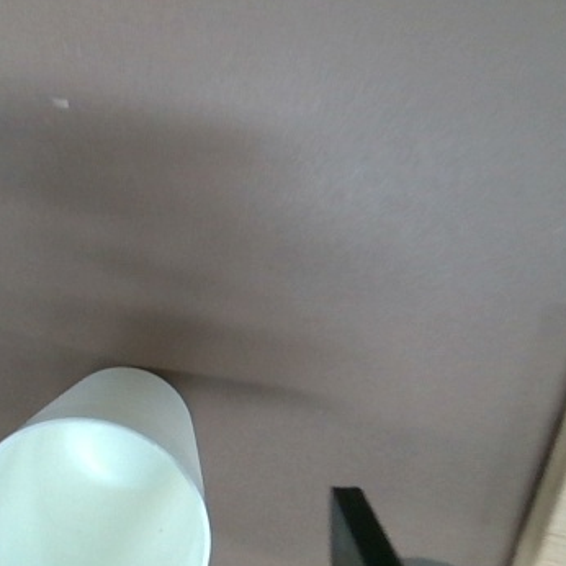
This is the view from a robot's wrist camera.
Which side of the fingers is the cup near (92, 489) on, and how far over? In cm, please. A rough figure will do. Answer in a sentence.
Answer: The TCP must translate sideways to align with the cup near (92, 489), by 3 centimeters left.
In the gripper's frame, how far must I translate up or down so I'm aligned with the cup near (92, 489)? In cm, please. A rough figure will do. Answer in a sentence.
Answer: The up/down offset of the cup near (92, 489) from the tool axis, in the gripper's frame, is 4 centimeters down.
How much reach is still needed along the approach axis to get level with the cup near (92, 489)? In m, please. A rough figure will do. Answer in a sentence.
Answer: The forward offset of the cup near (92, 489) from the gripper's fingertips along the approach axis is 0.10 meters.
